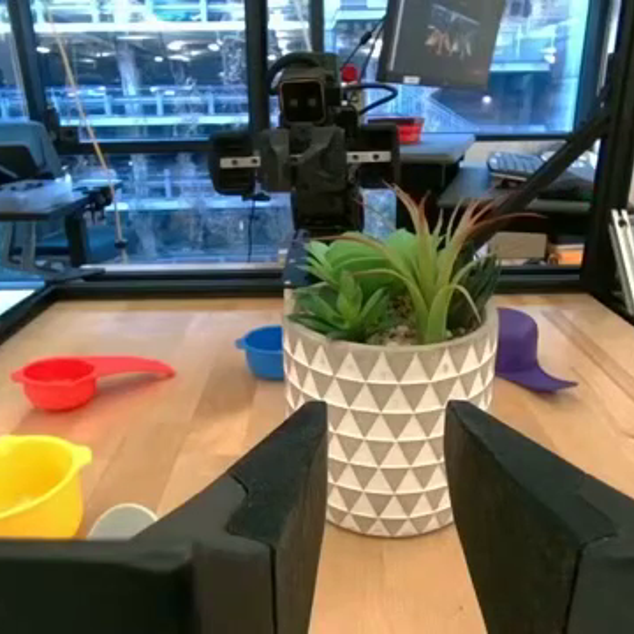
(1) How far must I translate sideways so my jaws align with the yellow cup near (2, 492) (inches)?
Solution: My estimate is 8.3 in left.
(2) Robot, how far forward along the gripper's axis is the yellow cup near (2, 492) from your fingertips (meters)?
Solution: Roughly 0.193 m.
